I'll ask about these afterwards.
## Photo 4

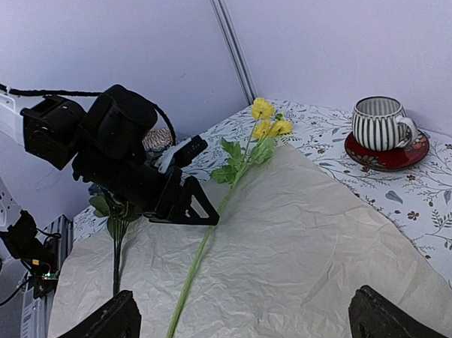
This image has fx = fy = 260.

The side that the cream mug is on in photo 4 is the right.
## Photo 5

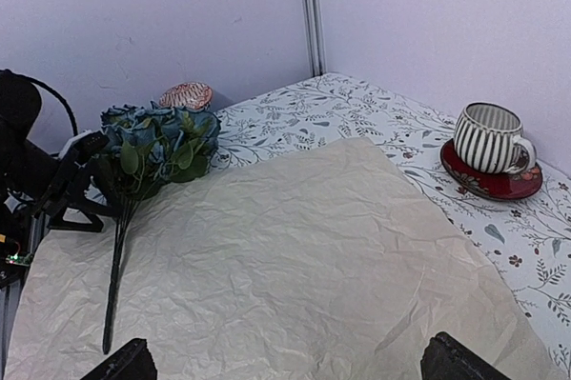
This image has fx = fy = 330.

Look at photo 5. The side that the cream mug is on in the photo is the right.
